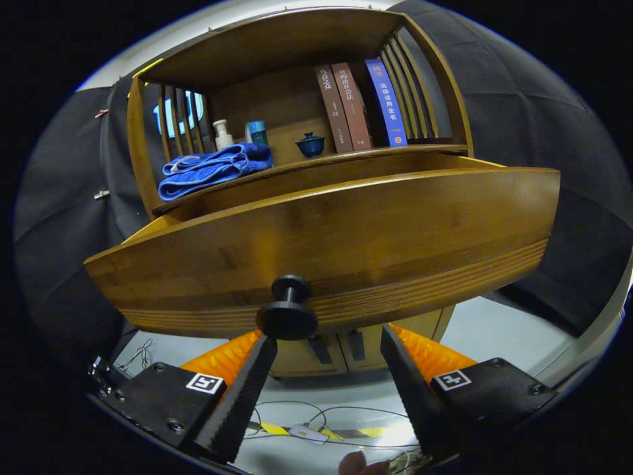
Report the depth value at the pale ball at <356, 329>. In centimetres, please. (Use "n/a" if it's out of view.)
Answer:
n/a
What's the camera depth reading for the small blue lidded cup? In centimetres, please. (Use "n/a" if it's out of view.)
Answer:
45.9
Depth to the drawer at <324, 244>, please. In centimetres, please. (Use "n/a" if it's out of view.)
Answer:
11.7
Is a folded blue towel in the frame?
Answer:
Yes
